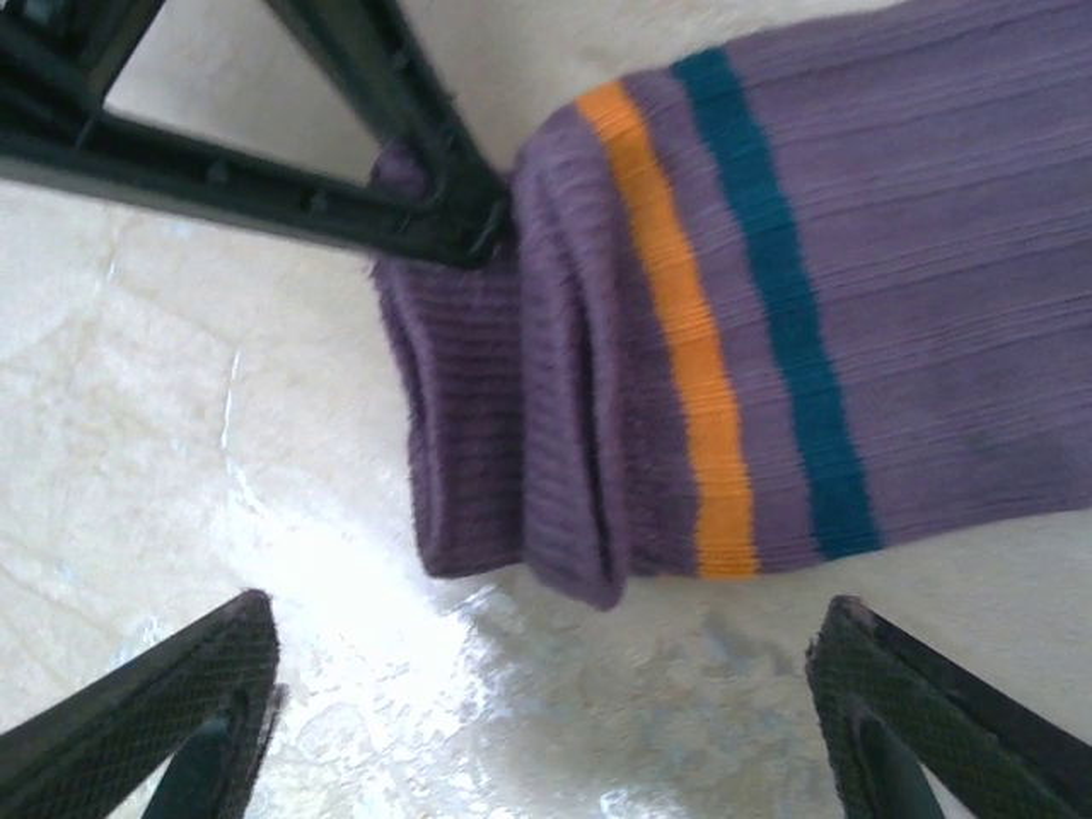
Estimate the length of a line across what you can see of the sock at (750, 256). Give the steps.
True span ~ 9.5 cm
Edges: (707, 49), (815, 563)
Span in pixels = sqrt((815 - 707)**2 + (563 - 49)**2) = 525 px
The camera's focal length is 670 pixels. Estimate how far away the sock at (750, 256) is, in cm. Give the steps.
Distance from the camera = focal length * true span / span in pixels = 670 * 9.5 / 525 = 12.1 cm
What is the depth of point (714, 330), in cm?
11.9
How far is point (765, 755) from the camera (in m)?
0.116
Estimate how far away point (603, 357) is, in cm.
10.1
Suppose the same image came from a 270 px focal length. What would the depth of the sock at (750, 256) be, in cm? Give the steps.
Distance from the camera = focal length * true span / span in pixels = 270 * 9.5 / 525 = 4.9 cm
